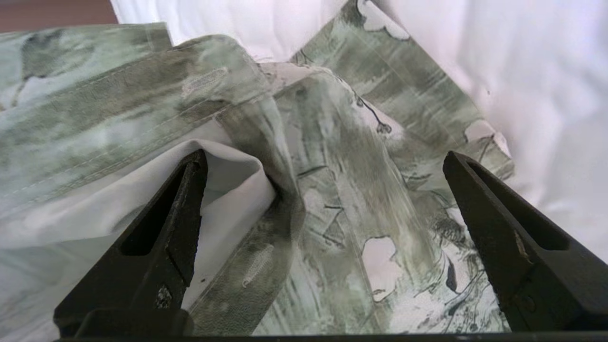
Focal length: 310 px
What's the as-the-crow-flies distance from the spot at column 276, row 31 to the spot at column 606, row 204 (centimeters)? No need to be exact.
Estimated: 30 cm.
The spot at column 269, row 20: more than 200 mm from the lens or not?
Yes
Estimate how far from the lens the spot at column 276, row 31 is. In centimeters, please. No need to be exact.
32 cm or so.
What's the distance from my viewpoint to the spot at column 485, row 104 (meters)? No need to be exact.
The camera is 0.19 m from the spot at column 485, row 104.
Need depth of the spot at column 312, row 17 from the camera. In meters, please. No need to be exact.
It's about 0.28 m away.
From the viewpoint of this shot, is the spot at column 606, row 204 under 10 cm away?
No
